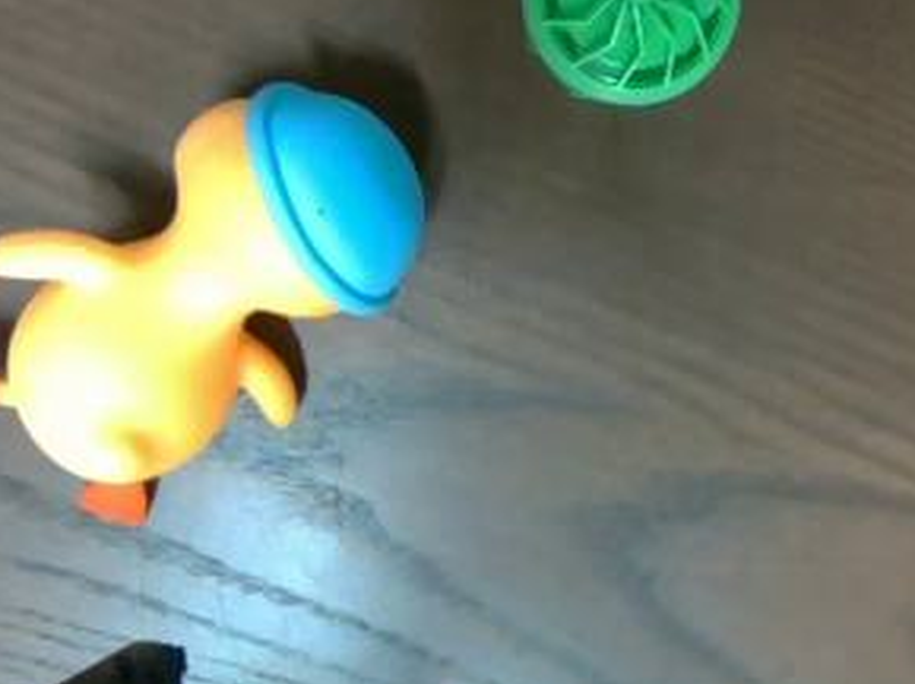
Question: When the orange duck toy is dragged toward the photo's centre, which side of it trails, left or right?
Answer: left

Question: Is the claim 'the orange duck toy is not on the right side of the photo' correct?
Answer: yes

